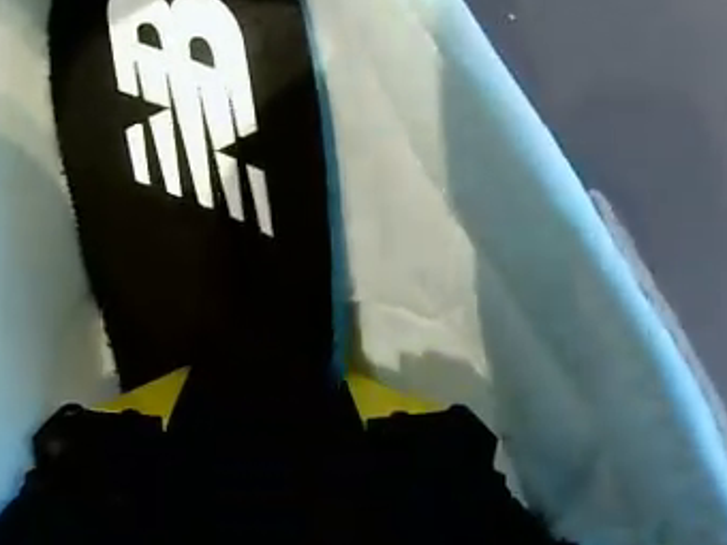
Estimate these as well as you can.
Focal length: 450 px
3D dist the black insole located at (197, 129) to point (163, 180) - 13 millimetres
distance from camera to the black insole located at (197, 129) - 82 millimetres
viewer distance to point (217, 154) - 84 millimetres
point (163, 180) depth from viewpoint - 85 millimetres
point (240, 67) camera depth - 78 millimetres
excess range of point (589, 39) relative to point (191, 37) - 44 millimetres
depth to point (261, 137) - 84 millimetres
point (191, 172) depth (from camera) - 85 millimetres
